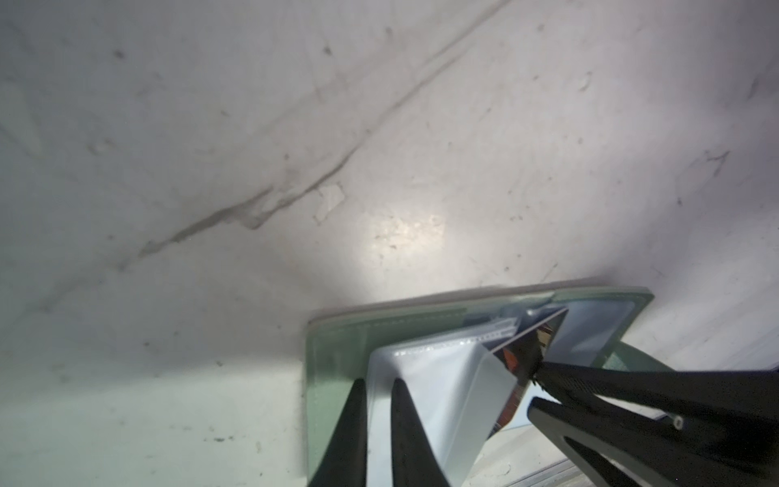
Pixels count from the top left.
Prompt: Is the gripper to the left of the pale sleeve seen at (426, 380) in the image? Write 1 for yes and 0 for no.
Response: 1

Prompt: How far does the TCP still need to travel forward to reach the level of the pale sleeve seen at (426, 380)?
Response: 1.5 centimeters

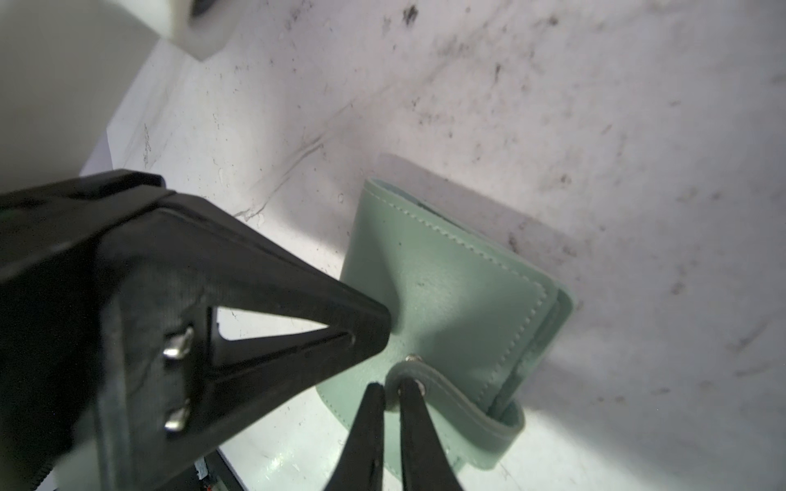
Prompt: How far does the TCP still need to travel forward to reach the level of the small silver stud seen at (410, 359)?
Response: 1.2 centimeters

